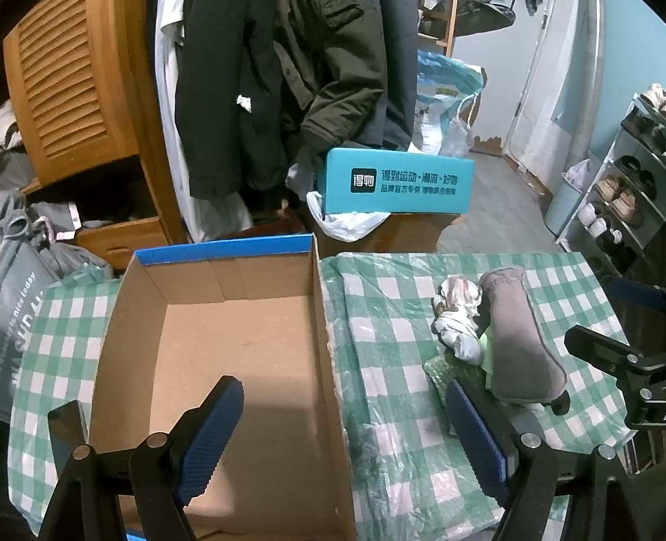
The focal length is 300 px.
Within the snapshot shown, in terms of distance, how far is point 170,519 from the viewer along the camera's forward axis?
4.0 centimetres

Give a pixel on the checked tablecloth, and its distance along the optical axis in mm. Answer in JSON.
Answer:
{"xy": [393, 437], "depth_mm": 279}

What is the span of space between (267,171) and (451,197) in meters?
0.414

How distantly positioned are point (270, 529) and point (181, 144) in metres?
0.704

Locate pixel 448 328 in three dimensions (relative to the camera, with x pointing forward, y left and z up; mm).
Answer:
(363, -152, -74)

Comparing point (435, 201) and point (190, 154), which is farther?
point (435, 201)

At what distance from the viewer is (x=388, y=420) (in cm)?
29.1

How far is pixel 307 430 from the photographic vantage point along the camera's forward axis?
0.290 m

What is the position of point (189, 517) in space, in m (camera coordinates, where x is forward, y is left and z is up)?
(0.206, 0.160, -0.257)

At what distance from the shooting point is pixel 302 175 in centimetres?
67.5

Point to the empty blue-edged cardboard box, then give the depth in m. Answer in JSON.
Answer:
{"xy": [229, 359], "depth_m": 0.339}

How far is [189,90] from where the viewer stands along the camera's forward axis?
0.446 meters

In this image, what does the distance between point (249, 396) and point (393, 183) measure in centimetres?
48.2

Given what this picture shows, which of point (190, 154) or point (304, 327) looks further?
point (190, 154)

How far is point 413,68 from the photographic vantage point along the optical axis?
45.9cm

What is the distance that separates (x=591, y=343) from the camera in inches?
4.41

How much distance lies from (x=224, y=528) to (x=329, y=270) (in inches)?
14.24

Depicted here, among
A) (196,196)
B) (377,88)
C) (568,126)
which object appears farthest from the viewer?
(568,126)

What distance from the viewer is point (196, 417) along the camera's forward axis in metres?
0.078
